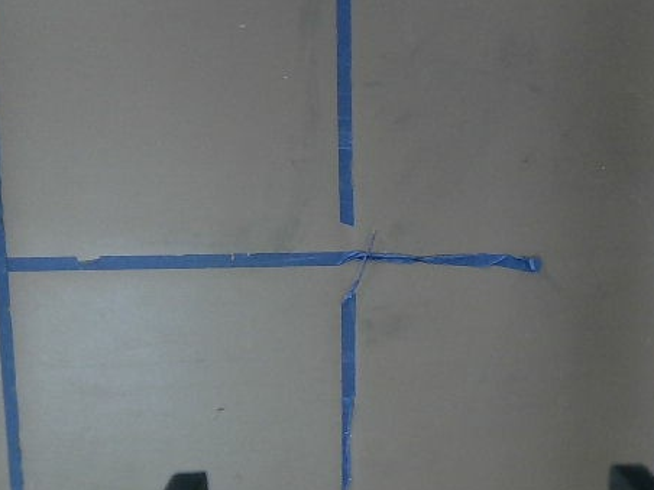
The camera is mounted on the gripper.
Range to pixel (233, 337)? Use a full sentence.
The distance from the camera to pixel (233, 337) comes out to 19.0 in.
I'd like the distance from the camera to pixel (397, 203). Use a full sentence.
Pixel (397, 203) lies at roughly 18.3 in from the camera.
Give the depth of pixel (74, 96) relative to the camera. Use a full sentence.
Pixel (74, 96) is at a depth of 18.2 in.
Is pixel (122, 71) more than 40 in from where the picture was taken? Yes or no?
No
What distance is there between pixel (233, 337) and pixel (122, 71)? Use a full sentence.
The real-world distance between pixel (233, 337) and pixel (122, 71) is approximately 7.8 in.
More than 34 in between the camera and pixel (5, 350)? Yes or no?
No
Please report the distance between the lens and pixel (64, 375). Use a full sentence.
The range from the camera to pixel (64, 375) is 19.3 in.
